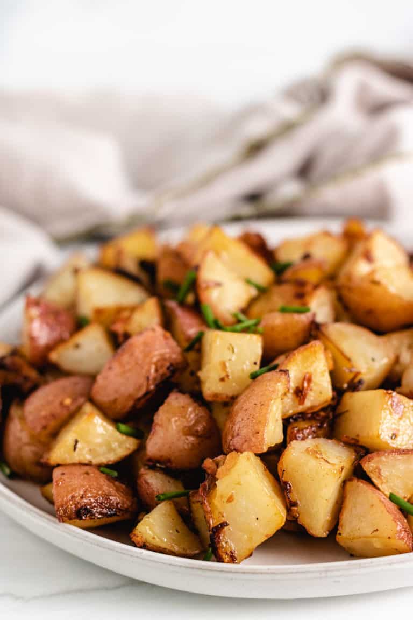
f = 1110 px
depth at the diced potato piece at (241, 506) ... 34.5 centimetres
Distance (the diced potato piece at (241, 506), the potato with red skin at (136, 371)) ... 7.1 centimetres
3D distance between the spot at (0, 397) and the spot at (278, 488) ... 12.3 centimetres
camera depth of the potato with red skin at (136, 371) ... 39.2 centimetres
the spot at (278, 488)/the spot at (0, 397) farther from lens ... the spot at (0, 397)
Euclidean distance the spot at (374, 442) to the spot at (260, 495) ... 4.4 centimetres
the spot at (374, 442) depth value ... 36.2 centimetres
